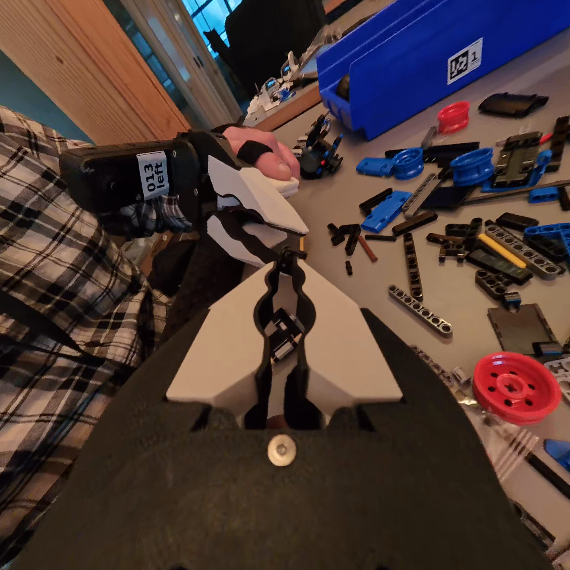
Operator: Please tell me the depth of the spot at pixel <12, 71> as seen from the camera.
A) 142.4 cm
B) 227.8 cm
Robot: B)
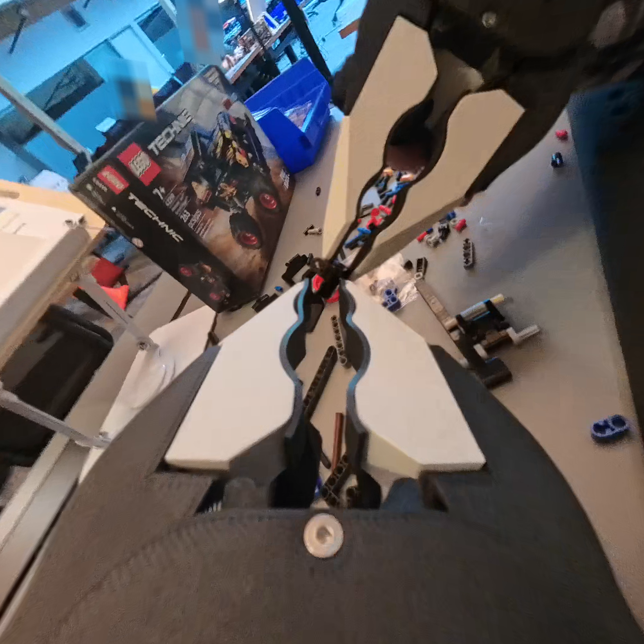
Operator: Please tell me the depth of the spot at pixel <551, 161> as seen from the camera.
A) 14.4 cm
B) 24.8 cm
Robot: B)
